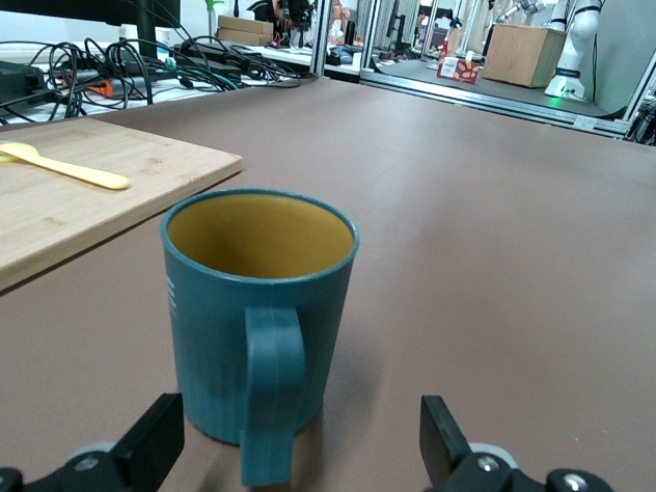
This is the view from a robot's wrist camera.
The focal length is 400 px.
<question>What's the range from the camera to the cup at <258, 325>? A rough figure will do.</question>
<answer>Roughly 0.13 meters from the viewpoint.</answer>
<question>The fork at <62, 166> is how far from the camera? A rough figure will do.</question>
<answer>The fork at <62, 166> sits about 0.37 meters away.</answer>
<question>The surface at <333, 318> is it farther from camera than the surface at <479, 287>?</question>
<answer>no</answer>
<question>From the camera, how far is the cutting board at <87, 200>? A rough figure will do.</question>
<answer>Roughly 0.33 meters from the viewpoint.</answer>
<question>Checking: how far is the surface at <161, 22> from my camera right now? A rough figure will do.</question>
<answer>It's roughly 1.02 meters from the lens.</answer>
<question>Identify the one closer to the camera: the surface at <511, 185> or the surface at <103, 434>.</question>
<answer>The surface at <103, 434> is in front.</answer>
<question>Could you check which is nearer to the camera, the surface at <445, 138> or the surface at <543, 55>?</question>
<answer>The surface at <445, 138> is nearer.</answer>
